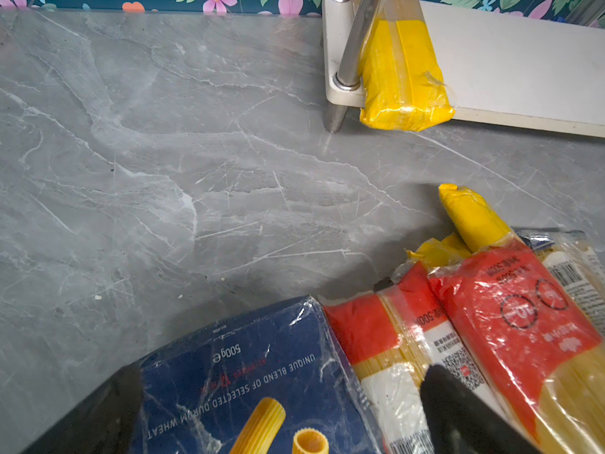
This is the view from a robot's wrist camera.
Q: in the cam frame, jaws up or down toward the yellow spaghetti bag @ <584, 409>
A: Direction: down.
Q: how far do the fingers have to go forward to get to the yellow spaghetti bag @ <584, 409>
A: Approx. 4.6 cm.
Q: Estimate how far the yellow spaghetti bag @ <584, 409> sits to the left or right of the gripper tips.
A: Roughly 18.3 cm right for the yellow spaghetti bag @ <584, 409>.
